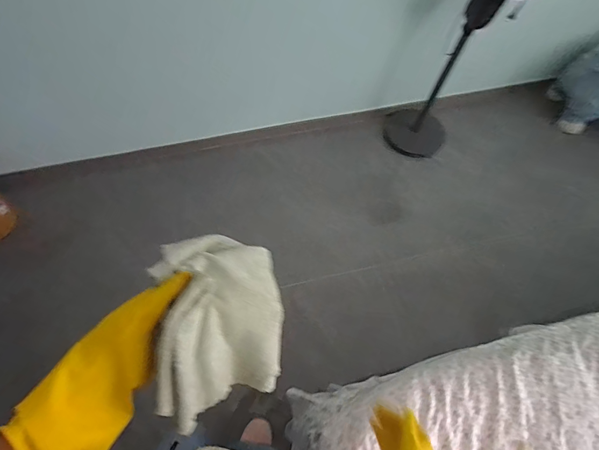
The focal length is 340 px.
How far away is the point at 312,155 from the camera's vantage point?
1.663 m

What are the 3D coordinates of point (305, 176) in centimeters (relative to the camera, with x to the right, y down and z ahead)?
(2.2, -22.7, 164.4)

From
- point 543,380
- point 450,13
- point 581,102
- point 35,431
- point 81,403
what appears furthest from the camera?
point 581,102

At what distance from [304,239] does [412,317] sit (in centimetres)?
57.4

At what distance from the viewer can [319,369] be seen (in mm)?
1448

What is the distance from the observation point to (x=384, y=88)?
163.2 centimetres

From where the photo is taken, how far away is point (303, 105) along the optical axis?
166.5cm

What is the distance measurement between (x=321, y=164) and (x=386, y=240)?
487 mm

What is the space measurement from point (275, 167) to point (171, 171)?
49.2 cm

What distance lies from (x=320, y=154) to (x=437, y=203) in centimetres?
60.0

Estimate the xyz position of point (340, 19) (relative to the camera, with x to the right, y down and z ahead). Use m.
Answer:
(0.163, -0.833, 1.466)

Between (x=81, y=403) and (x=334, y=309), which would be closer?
(x=81, y=403)

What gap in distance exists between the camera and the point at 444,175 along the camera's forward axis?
1673 millimetres

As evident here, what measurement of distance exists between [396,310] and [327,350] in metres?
0.344

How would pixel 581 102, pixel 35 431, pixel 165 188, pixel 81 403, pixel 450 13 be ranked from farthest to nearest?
pixel 581 102 → pixel 165 188 → pixel 450 13 → pixel 81 403 → pixel 35 431

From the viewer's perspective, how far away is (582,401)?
0.722 metres

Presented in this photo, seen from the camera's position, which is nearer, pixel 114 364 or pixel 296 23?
pixel 114 364

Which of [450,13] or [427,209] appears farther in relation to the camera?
[427,209]

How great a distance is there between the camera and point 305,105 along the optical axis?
166.4 cm

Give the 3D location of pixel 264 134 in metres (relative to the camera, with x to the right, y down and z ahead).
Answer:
(-0.174, -0.427, 1.655)

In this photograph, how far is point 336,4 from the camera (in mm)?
1423

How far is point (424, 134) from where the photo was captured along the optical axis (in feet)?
5.597

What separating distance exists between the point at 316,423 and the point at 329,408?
0.141 feet
